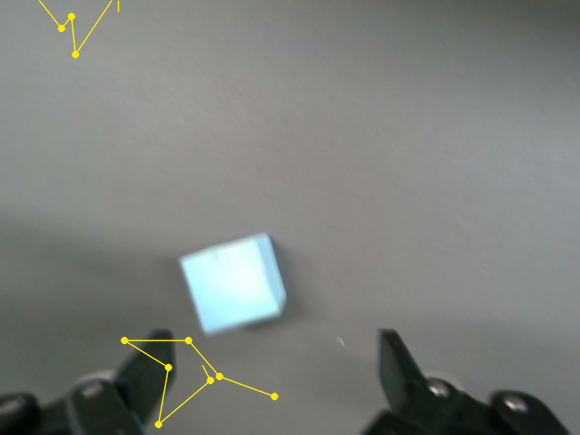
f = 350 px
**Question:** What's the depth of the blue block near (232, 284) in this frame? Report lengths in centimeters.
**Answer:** Around 23.8 centimeters

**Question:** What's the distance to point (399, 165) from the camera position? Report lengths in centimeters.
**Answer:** Around 31.0 centimeters

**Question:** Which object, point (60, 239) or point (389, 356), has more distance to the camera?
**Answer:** Point (60, 239)

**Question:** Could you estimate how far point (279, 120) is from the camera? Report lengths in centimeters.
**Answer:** Around 31.3 centimeters

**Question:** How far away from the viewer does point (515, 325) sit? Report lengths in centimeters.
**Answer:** Around 31.1 centimeters

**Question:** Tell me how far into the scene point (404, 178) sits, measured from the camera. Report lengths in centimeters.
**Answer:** Around 31.1 centimeters

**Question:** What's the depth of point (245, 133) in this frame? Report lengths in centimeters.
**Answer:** Around 31.5 centimeters

